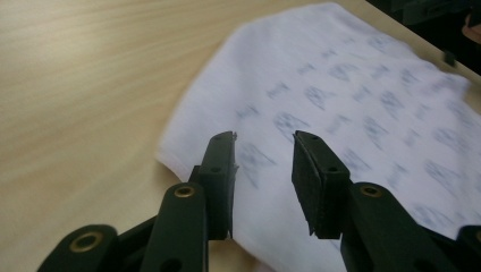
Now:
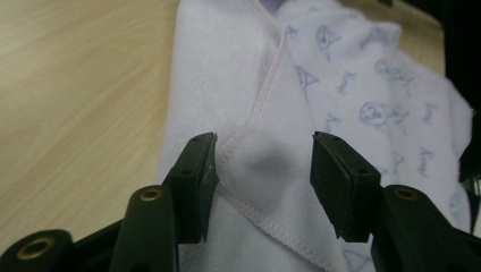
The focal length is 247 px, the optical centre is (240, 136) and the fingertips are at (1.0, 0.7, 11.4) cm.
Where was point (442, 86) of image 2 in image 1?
out of view
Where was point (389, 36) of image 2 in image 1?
[460, 86]
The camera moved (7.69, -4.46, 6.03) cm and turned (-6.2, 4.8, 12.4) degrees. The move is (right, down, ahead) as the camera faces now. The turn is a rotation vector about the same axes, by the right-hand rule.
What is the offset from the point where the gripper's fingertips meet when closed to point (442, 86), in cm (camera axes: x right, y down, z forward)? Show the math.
Match in image 1: out of view, so can't triangulate
Depth ≈ 22.4 cm
Right of the camera ≈ 18.6 cm
Down from the camera ≈ -4.6 cm
From the fingertips = (right, down, depth) - fingertips = (18.6, -4.6, 22.4) - (1.0, 0.7, 11.4) = (17.6, -5.3, 11.0) cm
Would the fingertips close on that exact spot? no
